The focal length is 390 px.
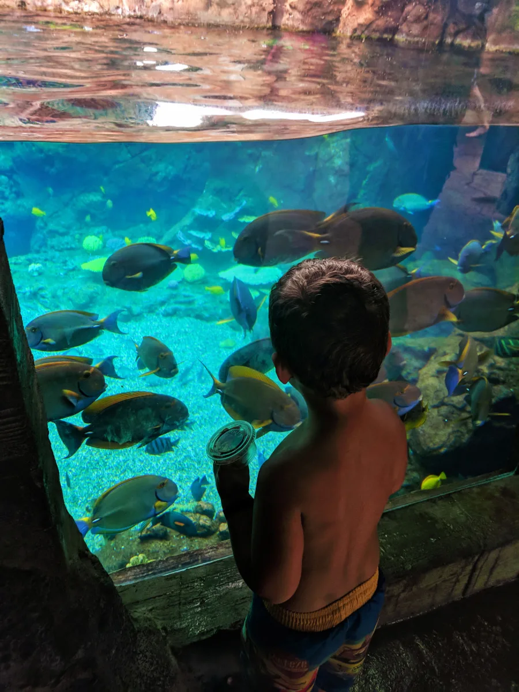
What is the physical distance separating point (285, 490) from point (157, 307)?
1010cm

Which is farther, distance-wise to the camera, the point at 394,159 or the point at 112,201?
the point at 112,201

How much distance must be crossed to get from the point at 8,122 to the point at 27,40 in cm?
311

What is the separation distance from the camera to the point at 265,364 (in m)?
2.82

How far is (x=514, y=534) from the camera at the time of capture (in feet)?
7.45

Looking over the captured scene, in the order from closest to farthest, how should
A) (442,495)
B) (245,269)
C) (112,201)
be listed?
(442,495) → (245,269) → (112,201)

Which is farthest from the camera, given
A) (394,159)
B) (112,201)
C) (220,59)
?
(112,201)

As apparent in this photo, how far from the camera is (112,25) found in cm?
798

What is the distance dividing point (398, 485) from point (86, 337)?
6.50 ft

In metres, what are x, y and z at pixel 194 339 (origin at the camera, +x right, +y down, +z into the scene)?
(-1.47, -0.14, 8.73)

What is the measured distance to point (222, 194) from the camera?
14117 mm

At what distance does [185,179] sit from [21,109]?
1366 centimetres

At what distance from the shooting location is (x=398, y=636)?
83.3 inches

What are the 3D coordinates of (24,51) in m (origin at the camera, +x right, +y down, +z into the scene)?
(-3.28, -4.11, 5.38)

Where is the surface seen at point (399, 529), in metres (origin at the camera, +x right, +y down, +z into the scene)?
(0.83, 1.08, 2.27)

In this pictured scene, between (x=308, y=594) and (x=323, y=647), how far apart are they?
233 mm

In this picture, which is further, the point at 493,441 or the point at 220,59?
the point at 220,59

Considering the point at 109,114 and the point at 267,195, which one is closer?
the point at 109,114

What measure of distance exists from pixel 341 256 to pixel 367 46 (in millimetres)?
7818

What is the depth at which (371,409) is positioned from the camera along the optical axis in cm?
109

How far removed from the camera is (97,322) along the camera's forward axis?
7.91 feet

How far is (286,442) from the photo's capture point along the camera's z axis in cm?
103

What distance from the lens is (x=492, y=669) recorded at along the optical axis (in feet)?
6.55
